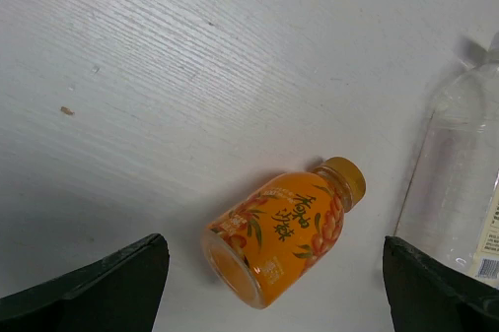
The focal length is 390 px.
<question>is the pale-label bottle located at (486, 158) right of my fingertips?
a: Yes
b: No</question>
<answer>a</answer>
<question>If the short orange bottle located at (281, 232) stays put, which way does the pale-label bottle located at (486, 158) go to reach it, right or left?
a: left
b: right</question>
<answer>a</answer>
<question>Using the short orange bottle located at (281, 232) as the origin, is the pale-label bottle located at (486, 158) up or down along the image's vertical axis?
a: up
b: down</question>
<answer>a</answer>
